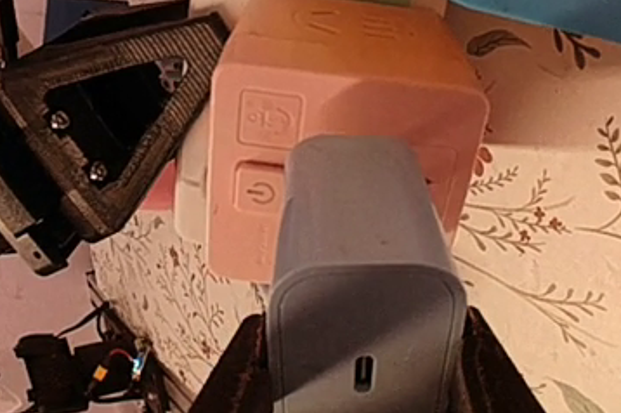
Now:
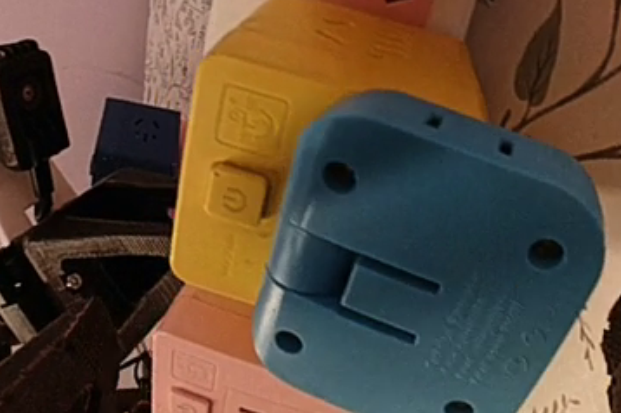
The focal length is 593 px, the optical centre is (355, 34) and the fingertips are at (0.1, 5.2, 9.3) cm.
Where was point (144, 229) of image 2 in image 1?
[150, 29]
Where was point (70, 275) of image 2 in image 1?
[54, 113]
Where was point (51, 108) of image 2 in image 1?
out of view
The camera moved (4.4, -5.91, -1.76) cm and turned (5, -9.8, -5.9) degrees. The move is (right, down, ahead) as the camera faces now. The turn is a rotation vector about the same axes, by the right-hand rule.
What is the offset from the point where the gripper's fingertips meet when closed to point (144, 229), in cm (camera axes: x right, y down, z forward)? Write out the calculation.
Same point in image 1: (150, 29)
Lens distortion: too large to triangulate
Depth by eye ~ 20.3 cm
Right of the camera ~ -7.8 cm
Down from the camera ~ 7.3 cm
From the fingertips = (right, down, depth) - fingertips = (-7.8, 7.3, 20.3) - (0.1, 5.2, 9.3) = (-7.9, 2.1, 11.0) cm
If I closed now, would that point be between the fingertips? no
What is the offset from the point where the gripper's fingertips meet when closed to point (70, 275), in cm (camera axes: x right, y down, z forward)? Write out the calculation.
Same point in image 1: (54, 113)
Lens distortion: too large to triangulate
Depth by eye ~ 20.6 cm
Right of the camera ~ -11.5 cm
Down from the camera ~ 9.7 cm
From the fingertips = (right, down, depth) - fingertips = (-11.5, 9.7, 20.6) - (0.1, 5.2, 9.3) = (-11.6, 4.5, 11.3) cm
If I closed now, would that point be between the fingertips? no
